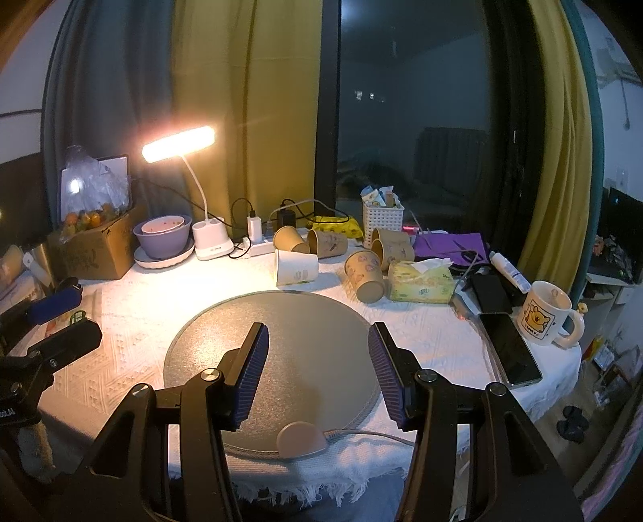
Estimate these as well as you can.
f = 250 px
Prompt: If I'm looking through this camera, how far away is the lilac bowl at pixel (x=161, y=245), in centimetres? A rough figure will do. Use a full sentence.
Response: From the lens, the lilac bowl at pixel (x=161, y=245) is about 51 centimetres away.

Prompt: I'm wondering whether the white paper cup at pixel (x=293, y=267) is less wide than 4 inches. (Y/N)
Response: Y.

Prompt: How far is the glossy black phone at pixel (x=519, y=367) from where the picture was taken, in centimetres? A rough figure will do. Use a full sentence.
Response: Looking through the camera, the glossy black phone at pixel (x=519, y=367) is about 25 centimetres away.

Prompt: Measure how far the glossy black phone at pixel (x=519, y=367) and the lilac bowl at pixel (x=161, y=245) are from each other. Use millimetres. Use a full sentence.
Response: A string stretched from the glossy black phone at pixel (x=519, y=367) to the lilac bowl at pixel (x=161, y=245) would measure 755 millimetres.

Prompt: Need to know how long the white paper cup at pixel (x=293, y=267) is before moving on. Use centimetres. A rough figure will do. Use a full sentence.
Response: Tip to tip, the white paper cup at pixel (x=293, y=267) measures about 9 centimetres.

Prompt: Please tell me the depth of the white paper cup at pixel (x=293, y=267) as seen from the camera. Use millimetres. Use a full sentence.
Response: The estimated depth of the white paper cup at pixel (x=293, y=267) from the camera is 459 millimetres.

